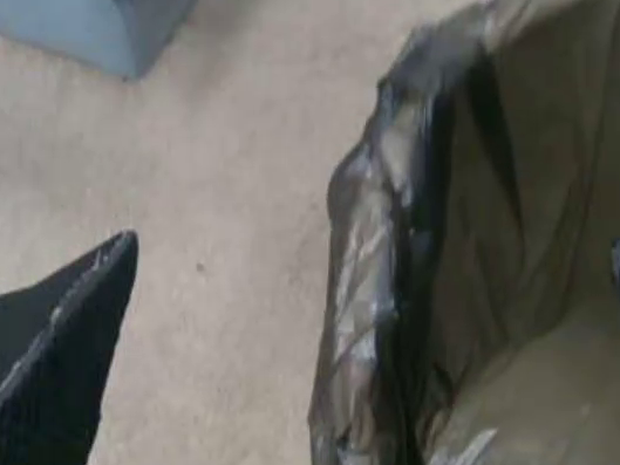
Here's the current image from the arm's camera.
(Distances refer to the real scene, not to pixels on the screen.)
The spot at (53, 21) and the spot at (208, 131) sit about 6 in from each other.
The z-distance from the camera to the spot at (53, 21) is 19 in.
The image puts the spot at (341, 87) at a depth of 20 in.
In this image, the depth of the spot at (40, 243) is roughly 17 in.
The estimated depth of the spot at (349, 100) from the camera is 19 in.
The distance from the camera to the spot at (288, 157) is 18 in.
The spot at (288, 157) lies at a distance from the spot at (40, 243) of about 8 in.
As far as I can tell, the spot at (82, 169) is 18 in from the camera.
